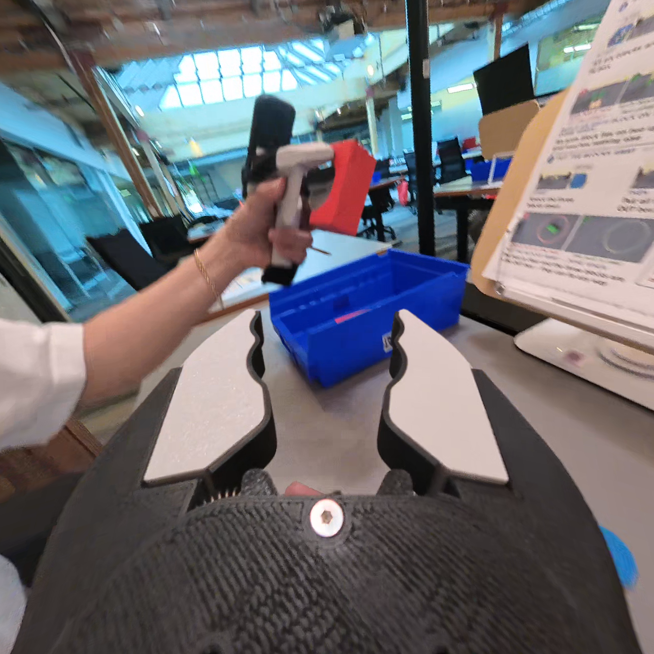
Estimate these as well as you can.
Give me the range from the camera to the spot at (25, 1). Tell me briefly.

It's about 2.94 metres away.

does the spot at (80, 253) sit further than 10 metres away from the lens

No.

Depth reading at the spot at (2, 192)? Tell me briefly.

3.51 metres, roughly.

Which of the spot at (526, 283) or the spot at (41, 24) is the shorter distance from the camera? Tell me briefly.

The spot at (526, 283), by the look of it.

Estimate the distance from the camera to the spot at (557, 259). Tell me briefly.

It's roughly 0.29 metres from the lens.

